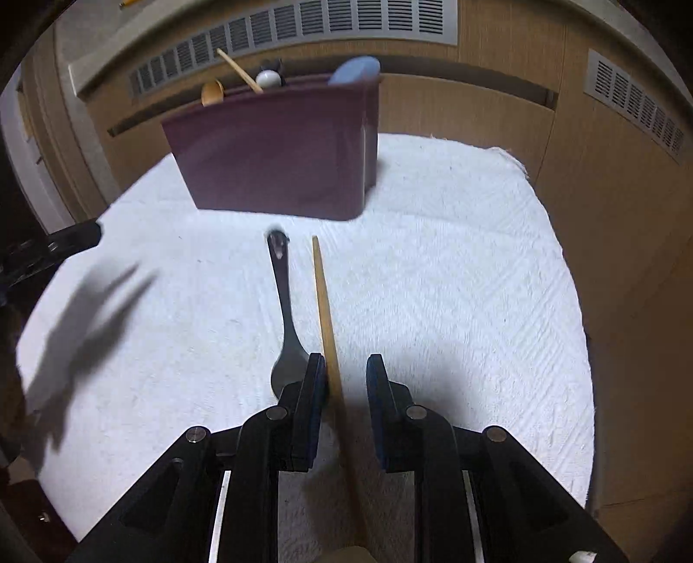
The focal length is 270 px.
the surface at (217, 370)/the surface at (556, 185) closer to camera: surface at (217, 370)
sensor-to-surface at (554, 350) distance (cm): 12.1
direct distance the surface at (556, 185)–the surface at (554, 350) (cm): 34.4
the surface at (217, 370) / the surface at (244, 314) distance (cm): 3.9
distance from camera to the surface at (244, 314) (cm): 15.5
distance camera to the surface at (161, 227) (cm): 22.7
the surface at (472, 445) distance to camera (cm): 6.7
